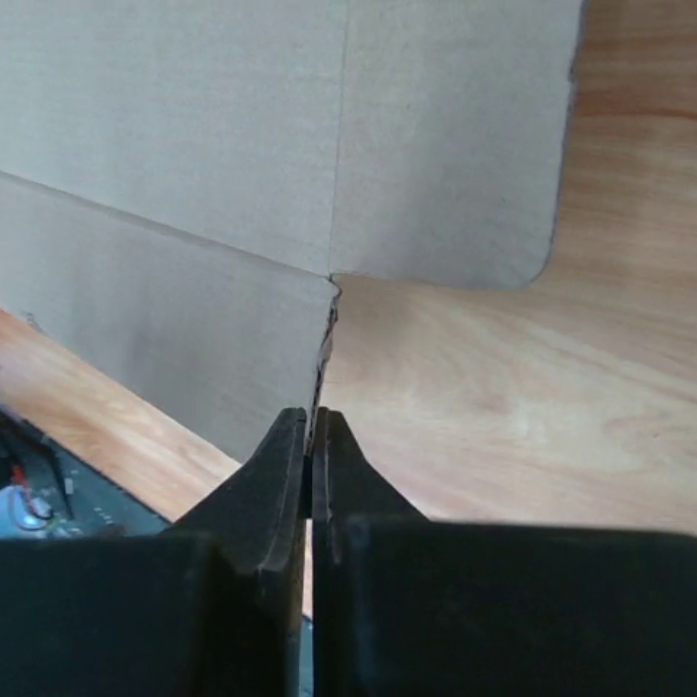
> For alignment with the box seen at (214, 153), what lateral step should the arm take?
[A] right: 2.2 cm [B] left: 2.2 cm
B
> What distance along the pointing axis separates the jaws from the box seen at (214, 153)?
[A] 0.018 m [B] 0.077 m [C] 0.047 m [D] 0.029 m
B
